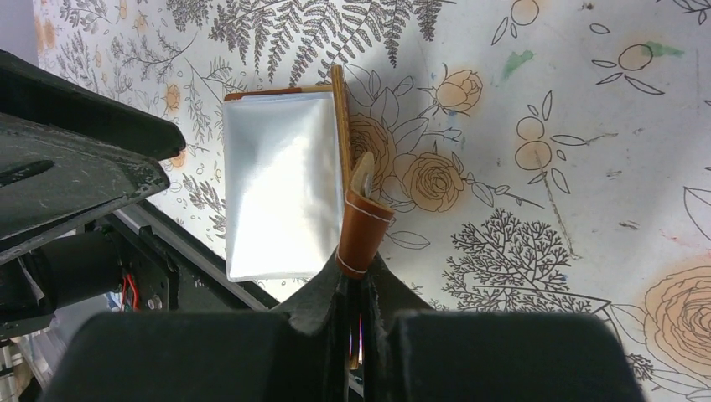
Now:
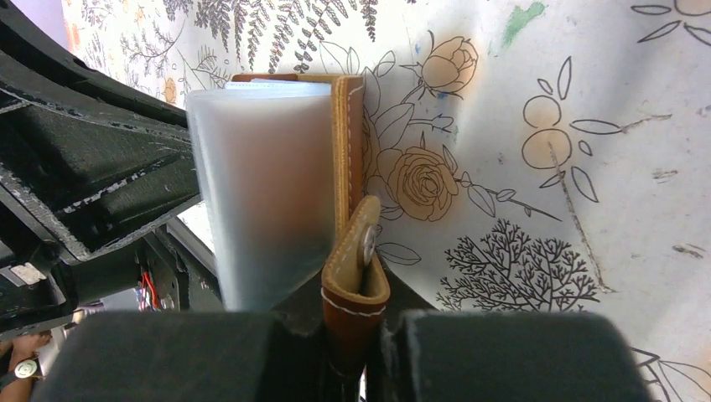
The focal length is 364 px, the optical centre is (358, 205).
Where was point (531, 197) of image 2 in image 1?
[522, 191]
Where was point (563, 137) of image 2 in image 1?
[546, 147]
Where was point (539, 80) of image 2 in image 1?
[529, 106]
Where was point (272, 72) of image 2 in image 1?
[293, 86]
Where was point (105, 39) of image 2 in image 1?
[91, 41]
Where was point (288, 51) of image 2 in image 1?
[311, 69]
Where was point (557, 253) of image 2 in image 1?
[540, 232]
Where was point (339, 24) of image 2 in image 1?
[363, 51]
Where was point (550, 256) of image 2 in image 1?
[535, 235]
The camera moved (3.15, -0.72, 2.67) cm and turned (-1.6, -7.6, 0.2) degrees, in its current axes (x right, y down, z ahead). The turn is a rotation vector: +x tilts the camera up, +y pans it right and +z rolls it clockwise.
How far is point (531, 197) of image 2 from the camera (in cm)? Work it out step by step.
In image 1: (522, 191)
Lens distortion: small
Without the rotation = (522, 191) rotated by (1.6, 7.6, -0.2) degrees = (584, 179)
Parallax in x = 584 − 531 = 53 px
Pixels from centre = 584 − 358 = 226 px
Depth = (focal length × move right − pixels from centre × move ahead) / parallax = (364 × 3.15 − 226 × 2.67) / 53 = (1146.6 − 603.42) / 53 = 543.18 / 53 = 10.2 cm
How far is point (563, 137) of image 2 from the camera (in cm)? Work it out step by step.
In image 1: (546, 147)
Lens distortion: small
Without the rotation = (546, 147) rotated by (1.6, 7.6, -0.2) degrees = (613, 130)
Parallax in x = 613 − 563 = 50 px
Pixels from centre = 613 − 358 = 255 px
Depth = (focal length × move right − pixels from centre × move ahead) / parallax = (364 × 3.15 − 255 × 2.67) / 50 = (1146.6 − 680.85) / 50 = 465.75 / 50 = 9.3 cm
